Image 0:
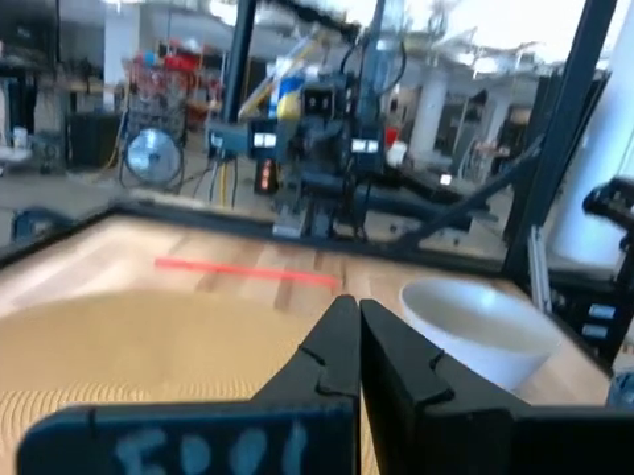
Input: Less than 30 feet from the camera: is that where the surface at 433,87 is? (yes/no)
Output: Yes.
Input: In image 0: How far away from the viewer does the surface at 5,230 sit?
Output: Around 7 feet.
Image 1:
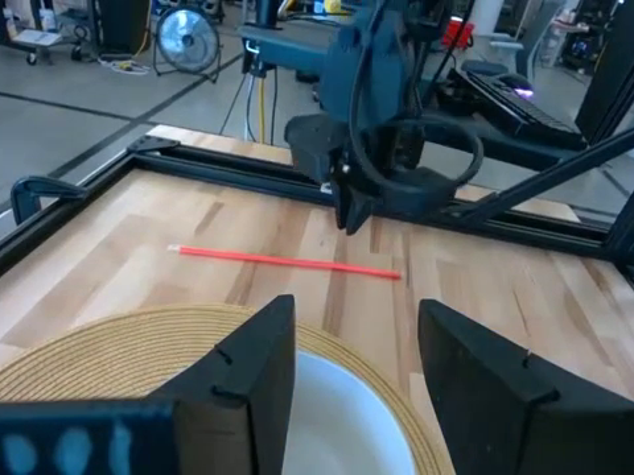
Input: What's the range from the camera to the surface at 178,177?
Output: 2 feet.
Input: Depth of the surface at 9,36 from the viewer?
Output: That's 12 feet.
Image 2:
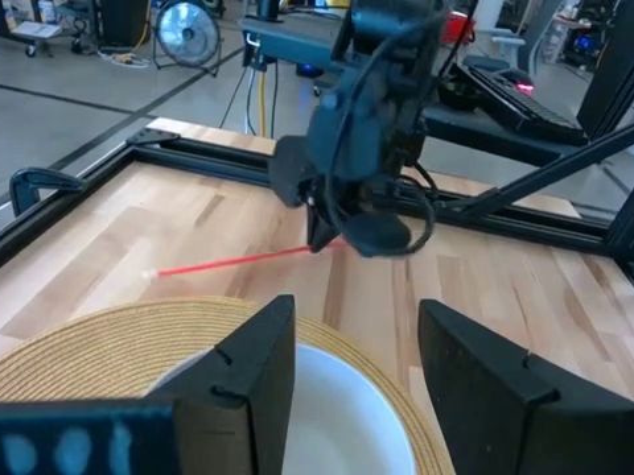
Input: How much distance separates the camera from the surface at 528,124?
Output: 3 feet or so.
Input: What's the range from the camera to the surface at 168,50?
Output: Close to 12 feet.
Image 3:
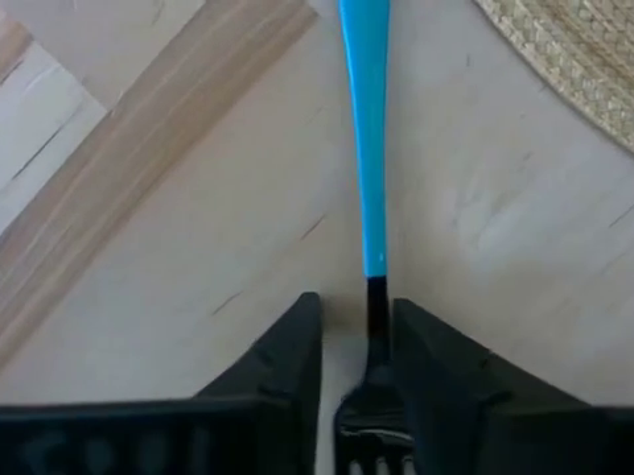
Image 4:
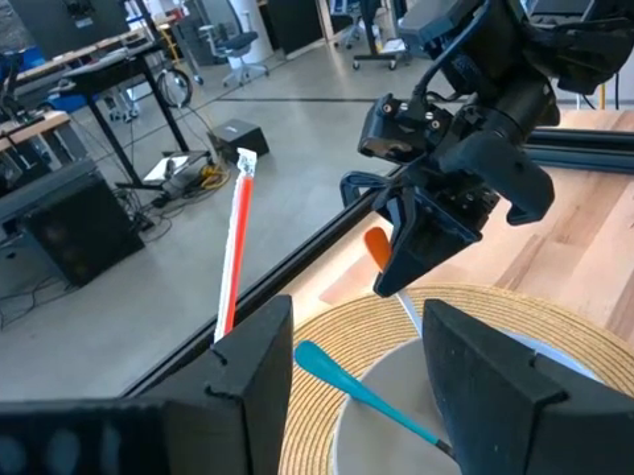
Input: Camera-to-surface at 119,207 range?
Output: I'd say 8 feet.
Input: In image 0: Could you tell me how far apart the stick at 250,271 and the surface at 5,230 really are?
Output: I get 7 feet.
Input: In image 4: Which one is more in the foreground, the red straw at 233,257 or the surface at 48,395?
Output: Closer: the red straw at 233,257
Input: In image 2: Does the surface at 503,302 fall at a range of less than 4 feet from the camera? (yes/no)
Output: Yes.
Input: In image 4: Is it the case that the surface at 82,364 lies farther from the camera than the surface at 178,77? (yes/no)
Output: No.
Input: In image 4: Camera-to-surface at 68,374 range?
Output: It's roughly 6 feet from the lens.
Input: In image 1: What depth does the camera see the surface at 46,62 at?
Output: Roughly 12 feet.
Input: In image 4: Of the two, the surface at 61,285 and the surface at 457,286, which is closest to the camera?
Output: It's the surface at 457,286.
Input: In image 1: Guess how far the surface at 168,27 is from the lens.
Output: Roughly 11 feet from the viewpoint.
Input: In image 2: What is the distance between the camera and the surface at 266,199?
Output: That's 2 feet.
